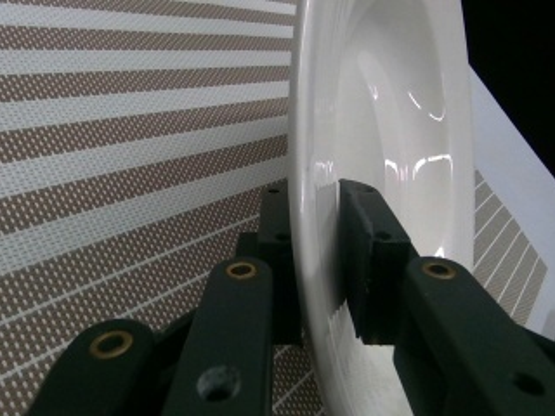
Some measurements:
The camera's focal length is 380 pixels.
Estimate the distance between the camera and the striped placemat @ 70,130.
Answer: 13.3 cm
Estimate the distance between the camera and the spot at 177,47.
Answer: 18.5 cm
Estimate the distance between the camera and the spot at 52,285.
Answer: 10.8 cm
